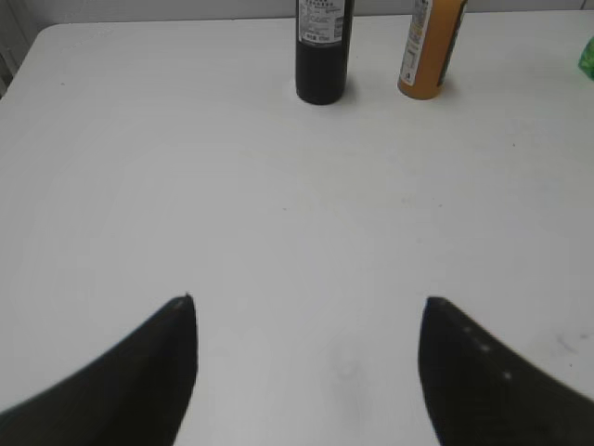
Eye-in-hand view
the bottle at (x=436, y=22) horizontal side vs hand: Right.
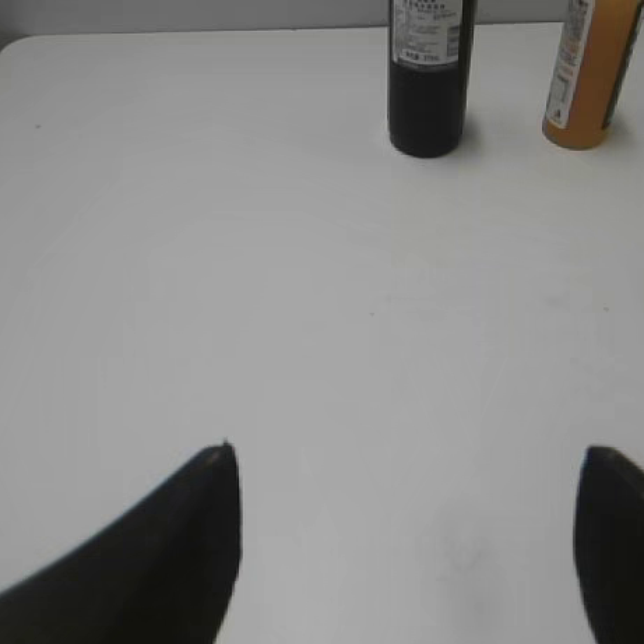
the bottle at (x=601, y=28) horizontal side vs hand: Right.
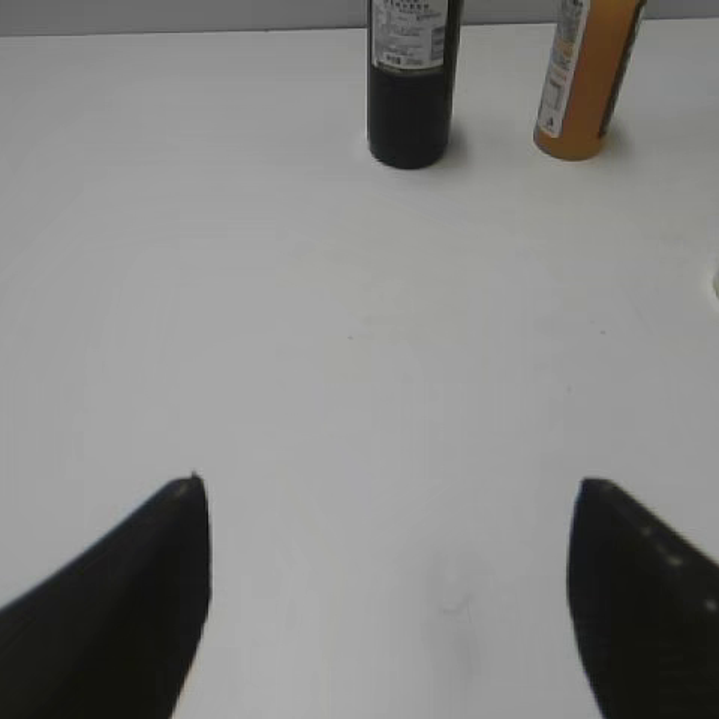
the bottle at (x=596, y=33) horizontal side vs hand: Right.
